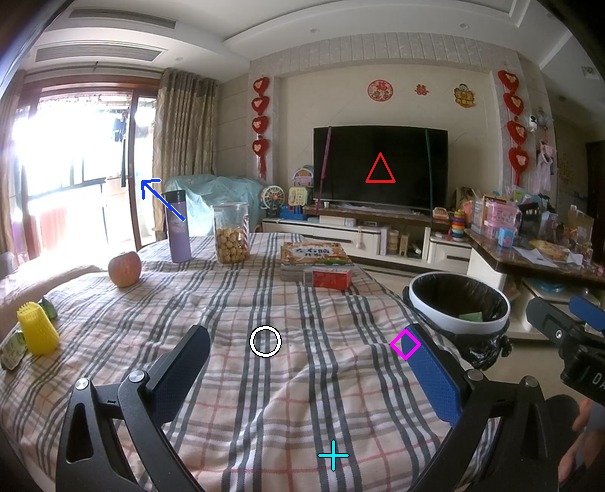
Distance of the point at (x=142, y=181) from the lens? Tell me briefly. Somewhere near 1.94 metres.
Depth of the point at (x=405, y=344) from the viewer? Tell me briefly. Estimated at 0.10 metres.
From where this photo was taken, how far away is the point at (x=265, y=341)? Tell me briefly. I'd estimate 0.28 metres.
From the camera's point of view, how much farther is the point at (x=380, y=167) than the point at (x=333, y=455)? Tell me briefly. About 1.55 metres further away.
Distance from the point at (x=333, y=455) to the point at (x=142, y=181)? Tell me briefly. Somewhere around 2.71 metres.
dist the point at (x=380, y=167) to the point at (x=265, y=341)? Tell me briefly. roughly 1.75 metres
